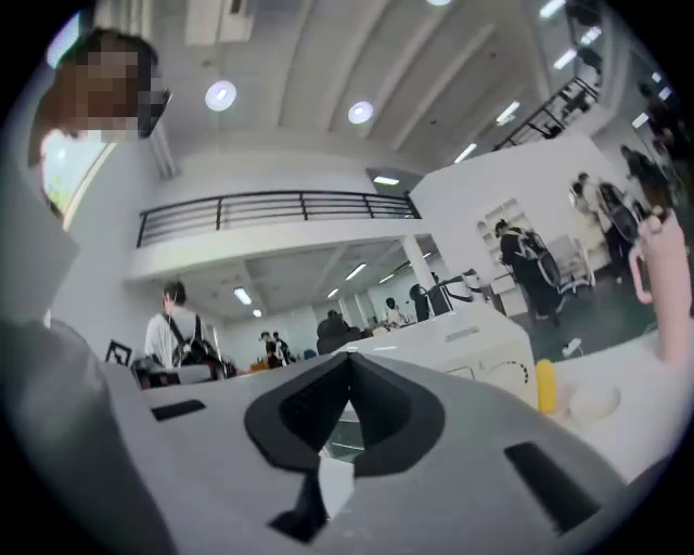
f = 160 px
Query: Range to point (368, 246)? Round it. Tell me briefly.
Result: Estimated at 4.1 meters.
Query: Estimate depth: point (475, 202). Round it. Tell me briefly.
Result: It's about 2.7 meters away.
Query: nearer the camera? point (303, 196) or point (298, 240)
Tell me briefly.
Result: That would be point (298, 240).
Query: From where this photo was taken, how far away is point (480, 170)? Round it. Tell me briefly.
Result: 2.4 meters, roughly.
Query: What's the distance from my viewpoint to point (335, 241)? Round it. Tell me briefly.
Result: Its depth is about 2.8 meters.
